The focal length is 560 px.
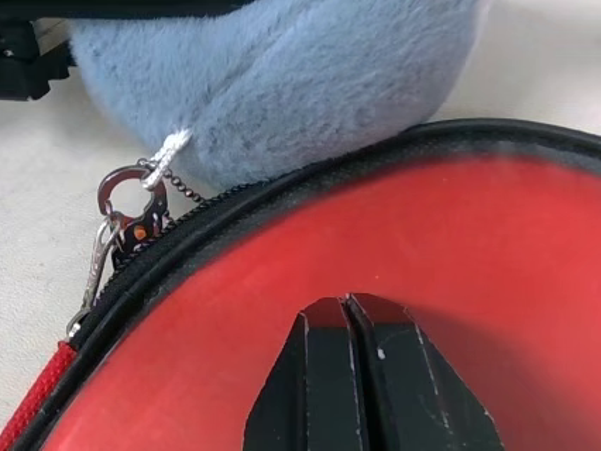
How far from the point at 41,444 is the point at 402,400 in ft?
0.237

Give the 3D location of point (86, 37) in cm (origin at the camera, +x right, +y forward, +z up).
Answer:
(-4.0, 10.6, 3.6)

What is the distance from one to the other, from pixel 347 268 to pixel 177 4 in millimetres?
56

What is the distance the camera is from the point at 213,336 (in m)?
0.106

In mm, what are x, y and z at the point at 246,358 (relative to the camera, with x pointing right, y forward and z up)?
(-10, 103, -25)

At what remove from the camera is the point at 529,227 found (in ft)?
0.356

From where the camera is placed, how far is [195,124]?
0.102 meters

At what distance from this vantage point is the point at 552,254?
106 mm

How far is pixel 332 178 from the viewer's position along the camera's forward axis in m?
0.115

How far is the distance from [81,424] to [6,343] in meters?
0.042

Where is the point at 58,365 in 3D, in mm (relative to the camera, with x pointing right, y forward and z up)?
(-47, 105, -27)

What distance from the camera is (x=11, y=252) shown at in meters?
0.143

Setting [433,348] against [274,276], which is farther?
[274,276]

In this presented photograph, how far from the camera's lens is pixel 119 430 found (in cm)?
10.0

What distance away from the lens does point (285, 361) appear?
7.7 centimetres

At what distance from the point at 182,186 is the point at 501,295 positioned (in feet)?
0.217

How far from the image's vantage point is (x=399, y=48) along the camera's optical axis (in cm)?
10.1

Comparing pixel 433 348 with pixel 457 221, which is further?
pixel 457 221

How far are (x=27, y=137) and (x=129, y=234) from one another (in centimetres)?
7.7

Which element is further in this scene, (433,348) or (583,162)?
(583,162)

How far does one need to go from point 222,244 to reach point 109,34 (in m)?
0.045
